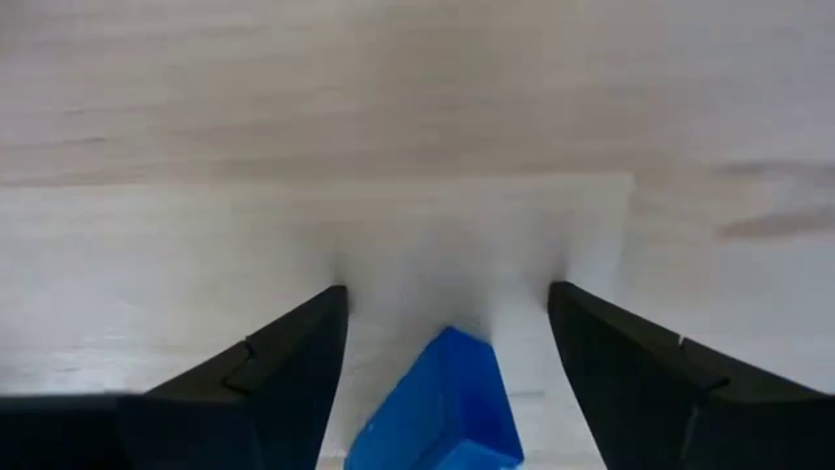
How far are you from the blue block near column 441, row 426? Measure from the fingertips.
It's 3.0 centimeters.

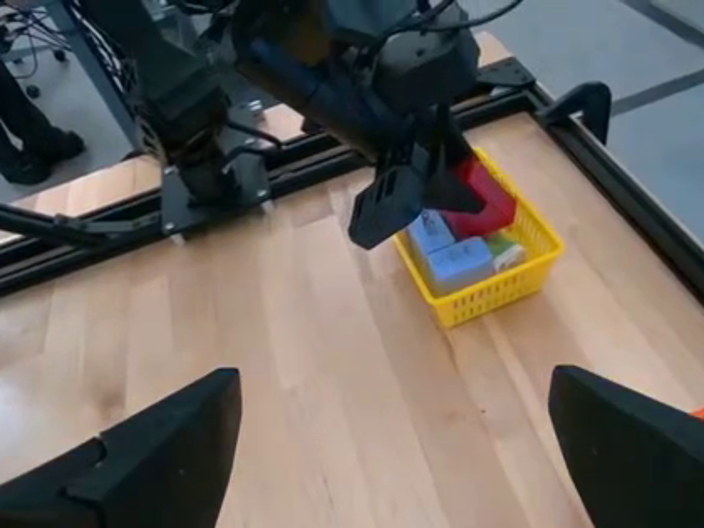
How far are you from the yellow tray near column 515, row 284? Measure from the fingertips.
It's 33.8 centimeters.

